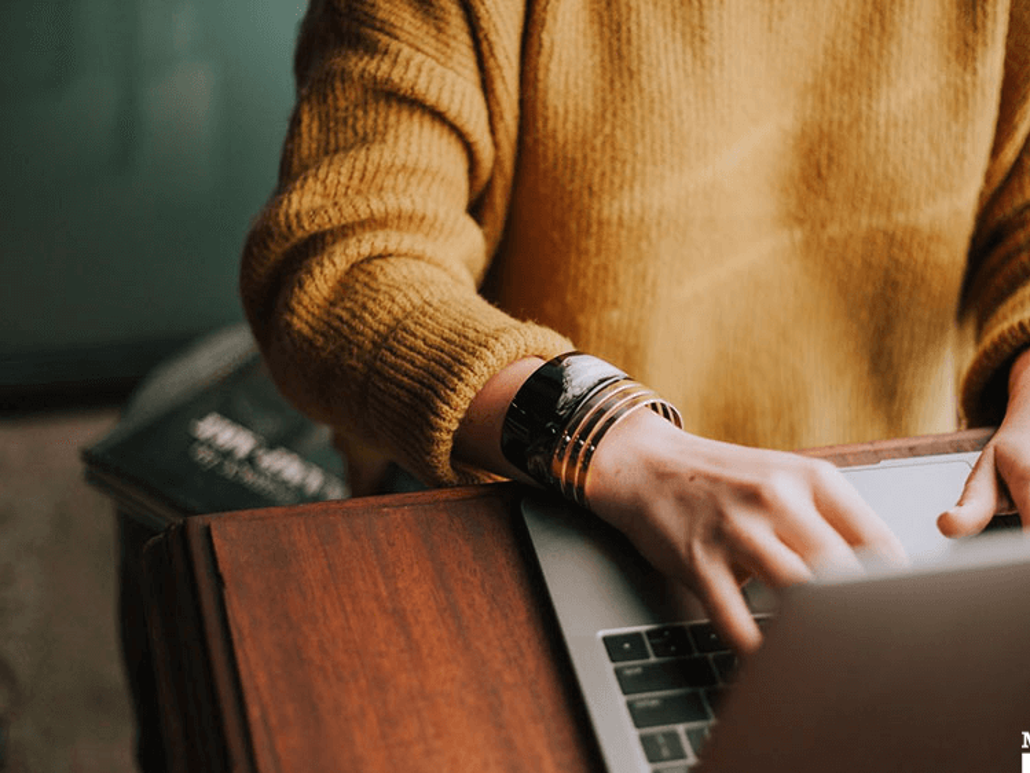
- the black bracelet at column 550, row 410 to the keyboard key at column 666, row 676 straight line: 15.2 cm
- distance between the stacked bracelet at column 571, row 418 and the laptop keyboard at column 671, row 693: 15.2 cm
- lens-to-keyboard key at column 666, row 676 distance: 64.7 cm
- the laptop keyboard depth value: 64.0 cm
